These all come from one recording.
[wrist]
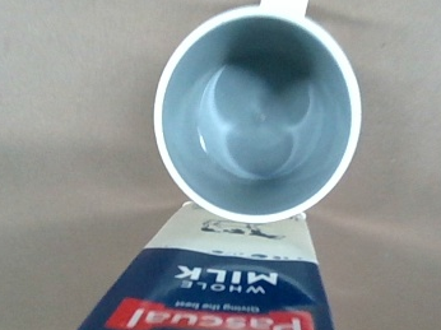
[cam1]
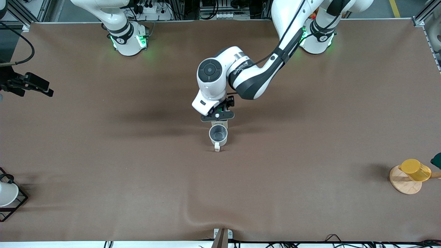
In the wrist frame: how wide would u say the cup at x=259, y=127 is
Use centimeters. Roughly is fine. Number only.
8

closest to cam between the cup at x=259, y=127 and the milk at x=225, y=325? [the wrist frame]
milk

